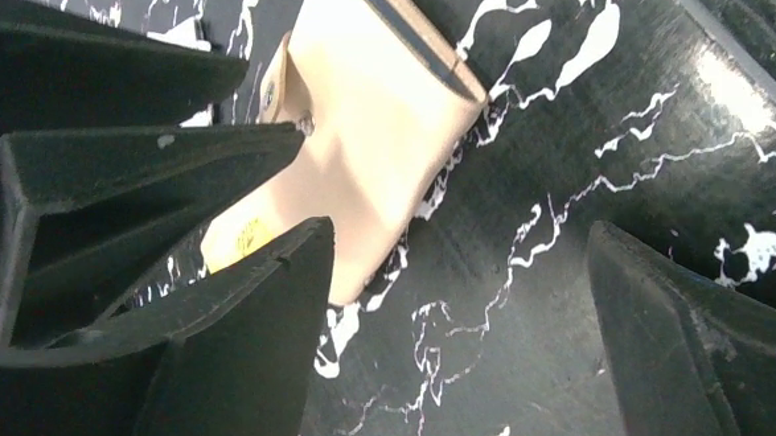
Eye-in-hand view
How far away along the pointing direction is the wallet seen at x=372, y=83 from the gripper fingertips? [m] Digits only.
0.054
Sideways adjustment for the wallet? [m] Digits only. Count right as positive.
-0.028
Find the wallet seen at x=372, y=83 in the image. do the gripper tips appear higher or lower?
lower
